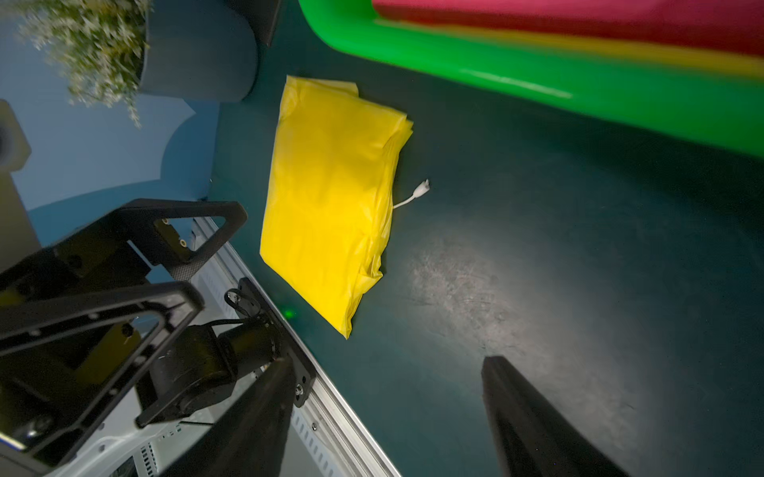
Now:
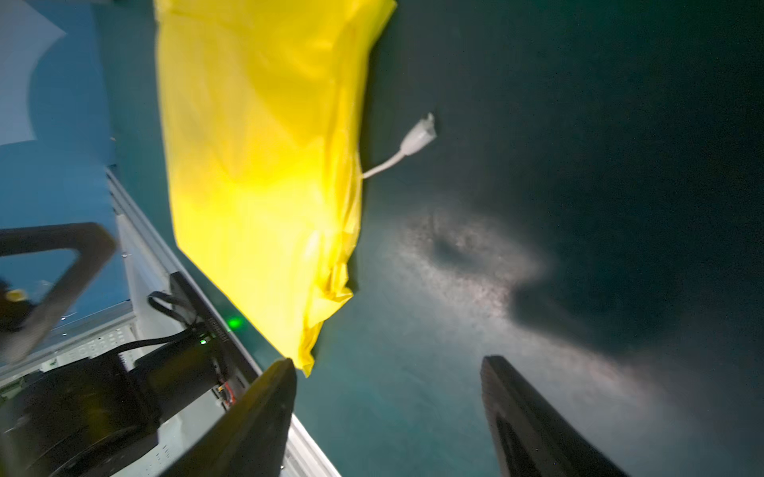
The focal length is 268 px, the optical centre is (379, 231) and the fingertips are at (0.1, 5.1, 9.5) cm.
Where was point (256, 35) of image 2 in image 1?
[342, 136]
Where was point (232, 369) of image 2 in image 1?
[284, 348]
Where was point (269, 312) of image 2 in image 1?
[326, 292]
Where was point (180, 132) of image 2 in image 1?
[282, 180]
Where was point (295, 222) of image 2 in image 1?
[353, 233]
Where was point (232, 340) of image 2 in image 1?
[286, 327]
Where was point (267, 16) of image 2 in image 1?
[349, 132]
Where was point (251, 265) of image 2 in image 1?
[318, 262]
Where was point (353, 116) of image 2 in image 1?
[391, 178]
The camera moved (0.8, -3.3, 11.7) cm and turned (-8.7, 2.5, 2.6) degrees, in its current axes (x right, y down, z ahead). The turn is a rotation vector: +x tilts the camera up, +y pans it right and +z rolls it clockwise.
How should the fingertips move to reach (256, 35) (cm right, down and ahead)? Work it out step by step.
Same point in image 1: (342, 136)
Lens distortion: small
With the camera's turn undone = (342, 136) rotated by (8.7, -2.5, -2.6) degrees = (321, 88)
Disparity in x = 321 − 256 = 65 px
Pixels from centre = 321 − 379 = -58 px
Depth = (focal length × move right − pixels from centre × move ahead) / disparity = (268 × 0.8 − (-58) × 11.7) / 65 = (214.4 − (-678.6)) / 65 = 893 / 65 = 13.7 cm
Right of the camera ≈ -6.3 cm
Down from the camera ≈ -9.4 cm
Offset = (right, down, depth) − fingertips = (-6.3, -9.4, 13.7) − (0.1, 5.1, 9.5) = (-6.4, -14.5, 4.2) cm
Would closing now pinch that exact spot? no
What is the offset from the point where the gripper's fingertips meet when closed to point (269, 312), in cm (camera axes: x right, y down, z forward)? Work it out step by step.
Same point in image 1: (326, 292)
Lens distortion: small
With the camera's turn undone = (326, 292) rotated by (8.7, -2.5, -2.6) degrees = (317, 253)
Disparity in y = 253 − 312 = -59 px
Pixels from centre = 253 − 231 = 22 px
Depth = (focal length × move down − pixels from centre × move ahead) / disparity = (268 × (-3.3) − 22 × 11.7) / (-59) = (-884.4 − 257.4) / (-59) = -1141.8 / (-59) = 19.4 cm
Right of the camera ≈ -8.0 cm
Down from the camera ≈ 5.4 cm
Offset = (right, down, depth) − fingertips = (-8.0, 5.4, 19.4) − (0.1, 5.1, 9.5) = (-8.1, 0.3, 9.9) cm
Would closing now pinch that exact spot? no
